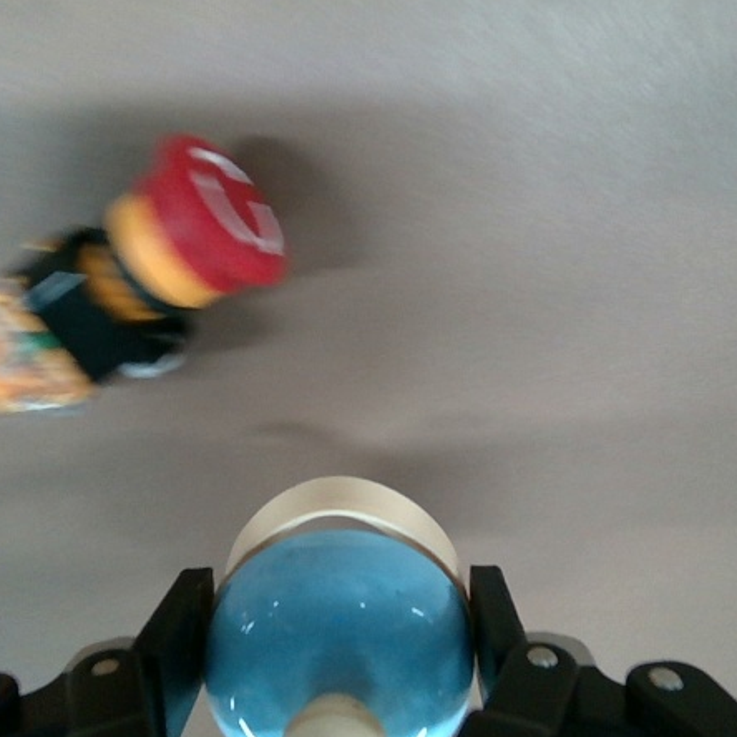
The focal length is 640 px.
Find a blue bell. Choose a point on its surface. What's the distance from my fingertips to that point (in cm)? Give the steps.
Where the fingertips would meet: pixel (339, 593), depth ≈ 16.4 cm
Blue bell: pixel (339, 631), depth ≈ 12.2 cm
Ahead = object depth - fingertip depth = 12.2 - 16.4 = -4.2 cm
Right of the fingertips ≈ 0.3 cm
Down from the fingertips ≈ -0.8 cm
Distance = √(ahead² + right² + down²) = √((-4.2)² + 0.3² + (-0.8)²) = 4.3 cm
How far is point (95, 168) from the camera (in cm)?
16.2
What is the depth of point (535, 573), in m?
0.21
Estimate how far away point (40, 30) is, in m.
0.15
